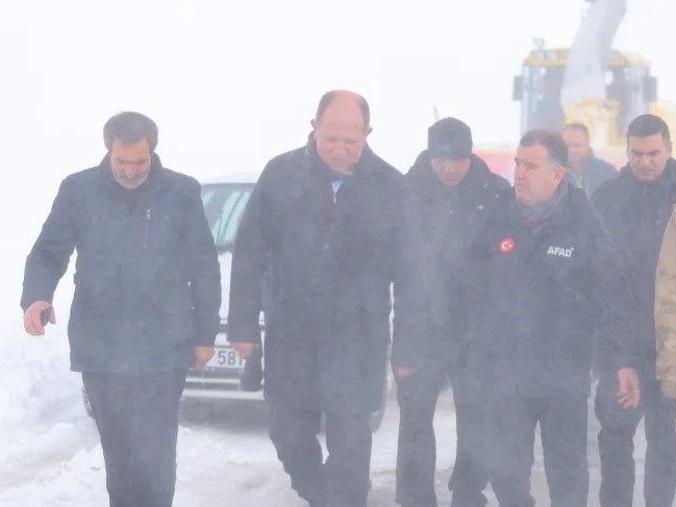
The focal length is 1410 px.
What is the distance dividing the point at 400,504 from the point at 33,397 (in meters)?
4.48

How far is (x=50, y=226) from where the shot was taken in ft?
20.9

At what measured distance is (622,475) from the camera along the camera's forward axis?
21.5ft

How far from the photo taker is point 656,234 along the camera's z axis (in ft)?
21.5

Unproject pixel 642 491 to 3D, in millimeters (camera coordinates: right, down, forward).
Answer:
(1802, 1418, 8207)

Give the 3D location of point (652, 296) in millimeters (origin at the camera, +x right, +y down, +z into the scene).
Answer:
(1479, 200, 6524)

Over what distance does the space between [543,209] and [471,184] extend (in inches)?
43.4

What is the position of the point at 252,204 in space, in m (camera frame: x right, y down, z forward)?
(-0.38, -0.22, 6.43)

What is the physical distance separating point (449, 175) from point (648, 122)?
1.07m

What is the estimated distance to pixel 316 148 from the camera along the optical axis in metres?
6.34

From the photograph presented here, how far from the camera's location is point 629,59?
23013 millimetres

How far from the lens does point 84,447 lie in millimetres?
9537

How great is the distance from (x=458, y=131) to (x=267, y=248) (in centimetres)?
123

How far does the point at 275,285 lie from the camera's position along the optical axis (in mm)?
6433

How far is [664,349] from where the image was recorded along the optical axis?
18.8ft

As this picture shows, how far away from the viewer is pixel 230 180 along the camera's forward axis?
1196 cm

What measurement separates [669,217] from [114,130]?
2.55 meters

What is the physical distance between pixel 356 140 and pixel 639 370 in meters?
1.70
